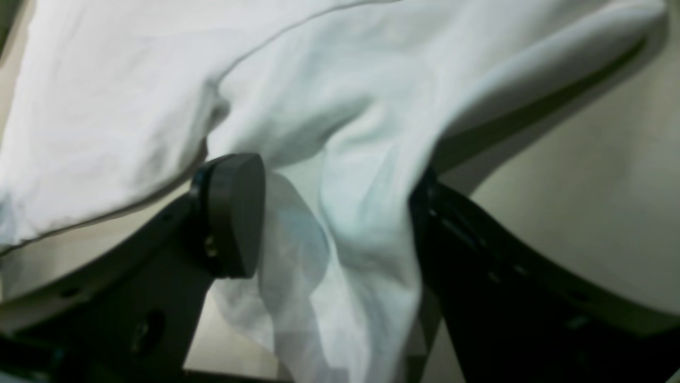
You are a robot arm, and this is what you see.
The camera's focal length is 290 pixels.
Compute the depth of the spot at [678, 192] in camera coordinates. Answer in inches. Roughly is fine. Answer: 3 in.
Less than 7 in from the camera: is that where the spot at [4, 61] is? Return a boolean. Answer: False
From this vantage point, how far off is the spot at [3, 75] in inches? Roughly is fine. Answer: 9 in.
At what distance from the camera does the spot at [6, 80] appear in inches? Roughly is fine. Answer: 9 in.
